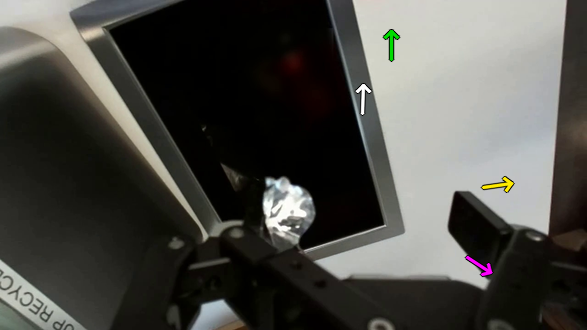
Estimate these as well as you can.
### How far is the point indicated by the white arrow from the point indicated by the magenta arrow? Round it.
0.17 m

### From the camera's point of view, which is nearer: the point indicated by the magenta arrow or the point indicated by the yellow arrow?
The point indicated by the magenta arrow

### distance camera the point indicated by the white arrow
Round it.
0.26 m

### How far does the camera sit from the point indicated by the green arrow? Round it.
0.25 m

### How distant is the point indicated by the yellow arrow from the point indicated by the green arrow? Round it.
0.19 m

